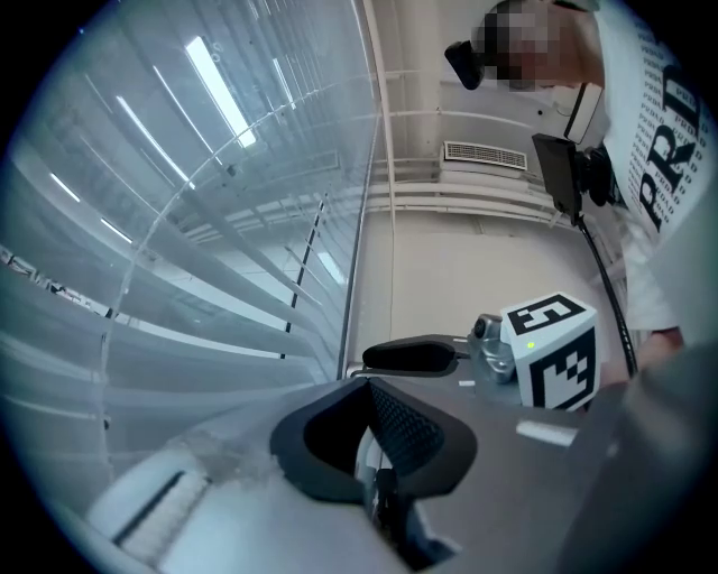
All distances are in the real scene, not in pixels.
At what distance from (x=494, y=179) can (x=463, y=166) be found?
0.38 metres

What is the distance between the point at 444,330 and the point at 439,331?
0.05 metres

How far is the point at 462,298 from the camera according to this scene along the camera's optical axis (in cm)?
146.4

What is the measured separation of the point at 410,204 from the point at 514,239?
4.946ft

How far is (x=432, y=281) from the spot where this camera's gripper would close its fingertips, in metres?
1.59

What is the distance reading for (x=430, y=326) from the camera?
4.593ft

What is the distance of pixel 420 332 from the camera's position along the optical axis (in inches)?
54.77

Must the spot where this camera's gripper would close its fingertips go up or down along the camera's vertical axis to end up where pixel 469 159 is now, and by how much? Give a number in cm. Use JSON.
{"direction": "up", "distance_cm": 119.5}

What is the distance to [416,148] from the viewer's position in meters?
1.37

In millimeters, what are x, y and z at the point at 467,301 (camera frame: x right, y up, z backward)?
(991, -127, -1452)

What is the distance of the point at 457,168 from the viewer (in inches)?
49.96

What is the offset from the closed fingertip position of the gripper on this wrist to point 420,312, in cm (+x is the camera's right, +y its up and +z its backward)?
(50.5, -16.6, -134.1)

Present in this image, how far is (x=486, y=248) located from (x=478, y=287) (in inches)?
21.39

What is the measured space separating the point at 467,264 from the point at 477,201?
0.67 meters

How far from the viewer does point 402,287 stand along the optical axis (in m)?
1.55

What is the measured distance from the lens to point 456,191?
1.34m

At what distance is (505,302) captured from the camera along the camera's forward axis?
1.41 meters

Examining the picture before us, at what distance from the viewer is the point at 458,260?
63.56 inches

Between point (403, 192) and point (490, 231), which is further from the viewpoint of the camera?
point (490, 231)

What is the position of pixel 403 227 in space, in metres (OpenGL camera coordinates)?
(0.462, 0.686, -1.821)

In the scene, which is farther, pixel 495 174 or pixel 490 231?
pixel 490 231

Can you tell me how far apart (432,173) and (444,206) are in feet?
1.31

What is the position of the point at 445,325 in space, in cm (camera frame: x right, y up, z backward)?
(73.9, -33.8, -139.3)
